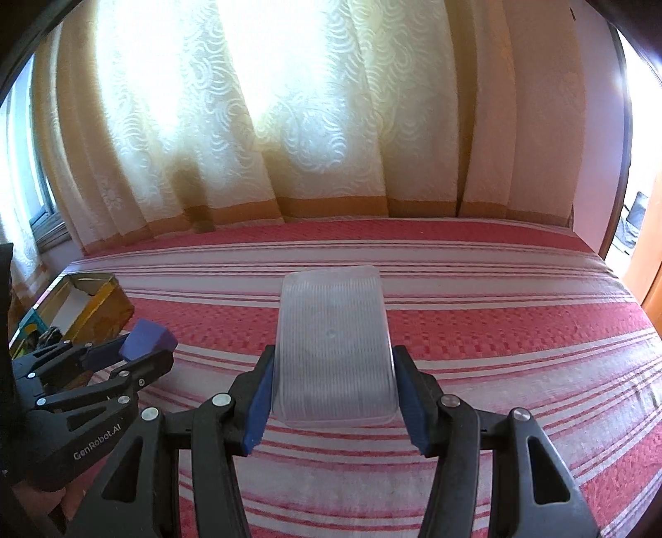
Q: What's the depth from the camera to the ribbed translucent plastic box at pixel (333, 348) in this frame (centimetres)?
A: 10.7 centimetres
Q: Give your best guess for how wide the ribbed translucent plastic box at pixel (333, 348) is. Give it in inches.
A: 2.0 inches
